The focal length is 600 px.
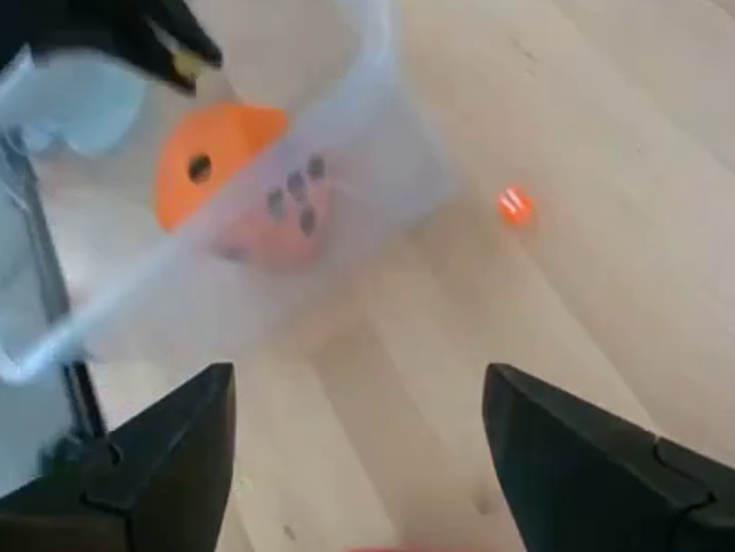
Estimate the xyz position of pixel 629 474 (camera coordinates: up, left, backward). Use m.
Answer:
(-0.022, -0.029, -0.070)

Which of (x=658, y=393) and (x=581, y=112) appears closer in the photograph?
(x=658, y=393)

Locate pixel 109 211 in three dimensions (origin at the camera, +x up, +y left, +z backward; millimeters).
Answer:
(55, 223, -497)

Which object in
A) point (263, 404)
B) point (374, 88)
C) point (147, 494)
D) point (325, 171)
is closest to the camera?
point (147, 494)

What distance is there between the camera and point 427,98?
0.369 m

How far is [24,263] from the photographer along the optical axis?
53.6 cm

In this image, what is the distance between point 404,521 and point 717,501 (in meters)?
0.277

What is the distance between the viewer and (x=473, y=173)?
344 mm

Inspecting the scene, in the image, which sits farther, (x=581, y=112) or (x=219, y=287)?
(x=581, y=112)

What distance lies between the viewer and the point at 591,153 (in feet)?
1.038

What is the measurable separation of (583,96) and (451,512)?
0.226 meters

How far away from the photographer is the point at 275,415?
371mm

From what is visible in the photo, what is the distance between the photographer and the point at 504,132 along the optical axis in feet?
1.116

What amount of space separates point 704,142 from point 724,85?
2.8cm

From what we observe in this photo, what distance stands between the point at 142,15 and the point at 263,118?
0.078m

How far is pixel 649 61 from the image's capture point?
0.312 meters

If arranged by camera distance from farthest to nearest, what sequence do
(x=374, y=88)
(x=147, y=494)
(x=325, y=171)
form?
(x=325, y=171) > (x=374, y=88) > (x=147, y=494)

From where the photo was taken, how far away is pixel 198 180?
327mm

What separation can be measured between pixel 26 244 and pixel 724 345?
1.816 ft

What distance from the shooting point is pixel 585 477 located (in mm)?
77

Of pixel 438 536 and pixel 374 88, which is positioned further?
pixel 438 536

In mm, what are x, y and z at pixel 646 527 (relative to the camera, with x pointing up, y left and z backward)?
(-27, -30, -67)
